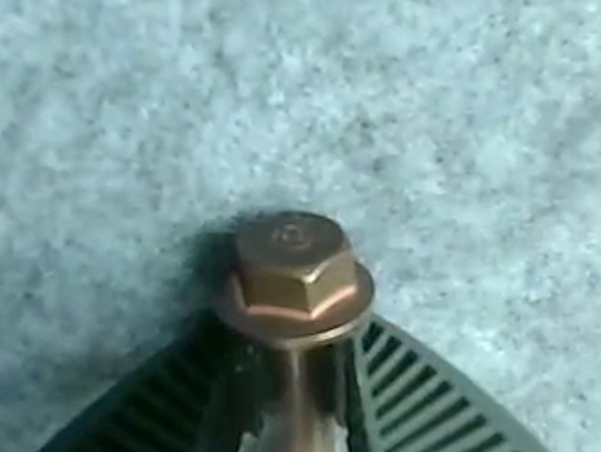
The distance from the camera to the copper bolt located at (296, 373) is 11.1 cm.
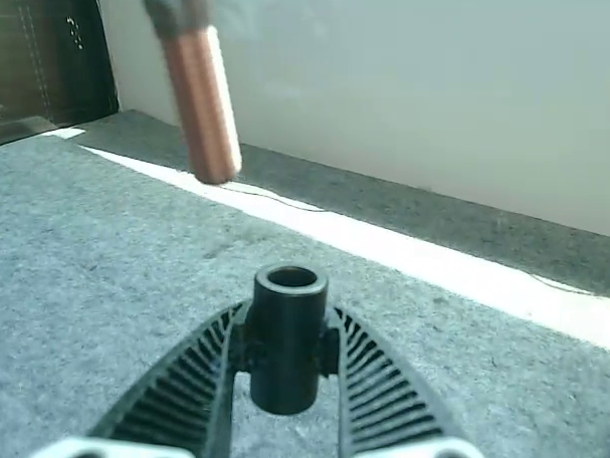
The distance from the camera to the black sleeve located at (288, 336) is 11.2 cm.
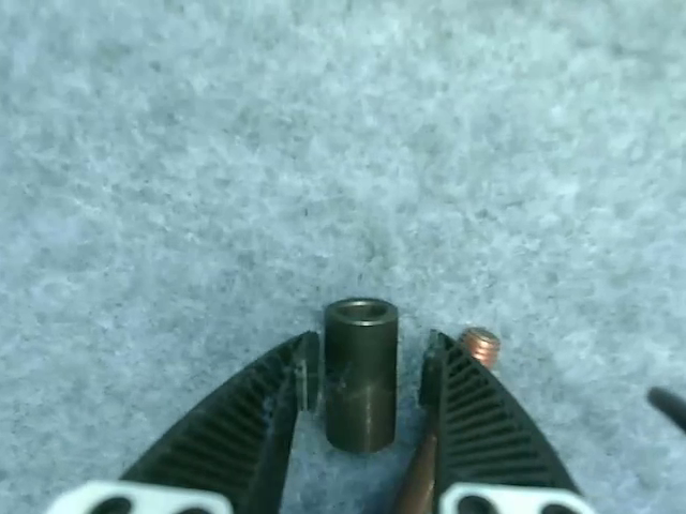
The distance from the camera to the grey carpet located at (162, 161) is 11.9 cm.
